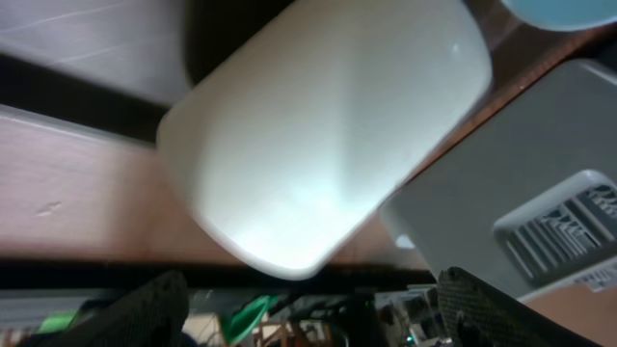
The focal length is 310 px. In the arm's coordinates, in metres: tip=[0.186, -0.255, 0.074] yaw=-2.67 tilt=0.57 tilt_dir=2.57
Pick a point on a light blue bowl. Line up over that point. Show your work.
Light blue bowl: pixel (553, 14)
Going straight down, the gripper lands at: (254, 109)
Error right in the picture ≈ 0.082 m
Error up in the picture ≈ 0.055 m
Picture right, in the arm's axes = (cos(yaw), sin(yaw)) = (cos(-2.67), sin(-2.67)) = (-0.891, -0.454)
Picture up, in the arm's axes = (-sin(yaw), cos(yaw)) = (0.454, -0.891)
Move = error right * picture right + error up * picture up = 0.082 * (-0.891, -0.454) + 0.055 * (0.454, -0.891) = (-0.048, -0.086) m
Target = tip + move = (0.186, -0.255) + (-0.048, -0.086) = (0.138, -0.341) m
Distance to move = sqrt((-0.048)^2 + (-0.086)^2) = 0.098 m
Lined up before the move (within 0.02 m)? 0.098 >= 0.02, so no
